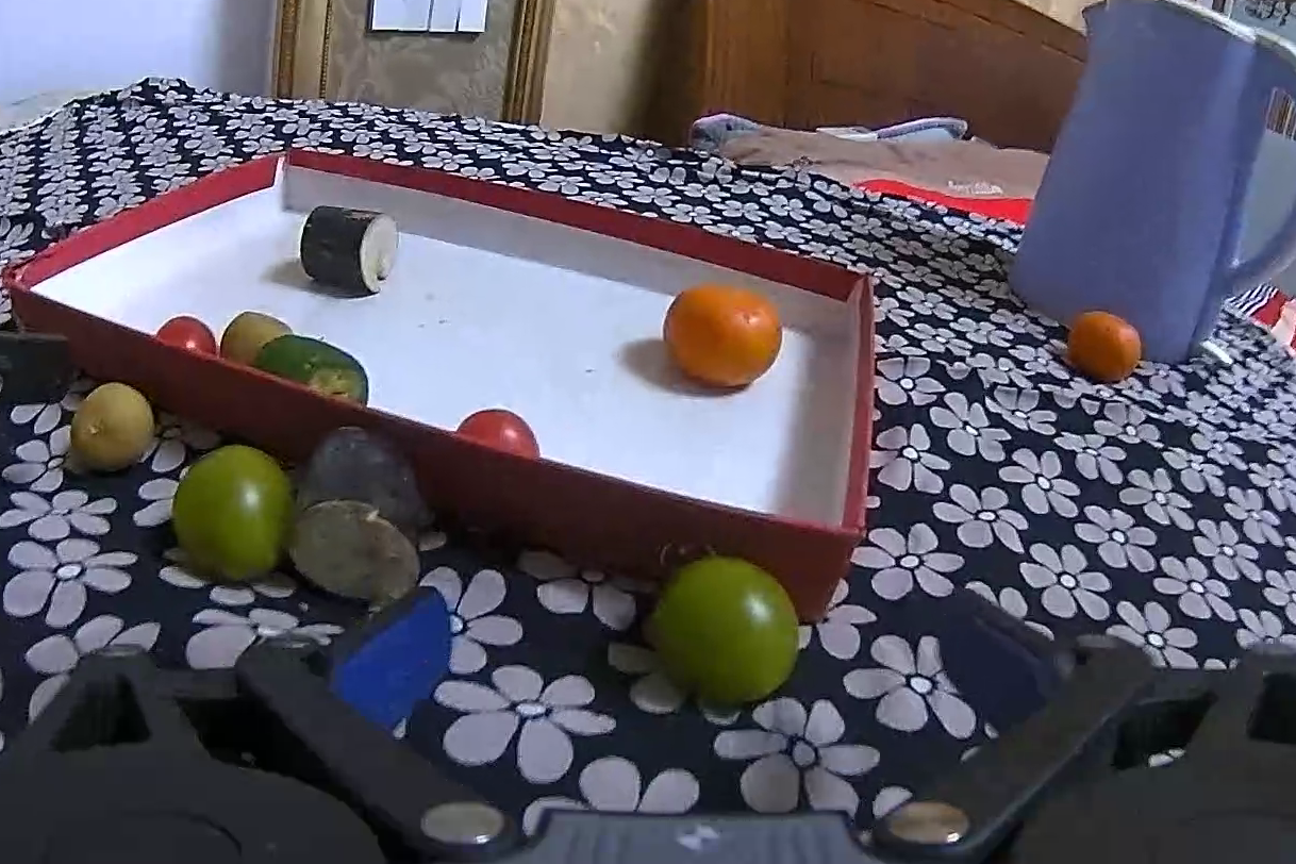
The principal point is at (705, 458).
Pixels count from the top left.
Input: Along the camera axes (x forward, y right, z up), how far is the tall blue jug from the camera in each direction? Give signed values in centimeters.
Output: [43.8, 27.9, 11.5]
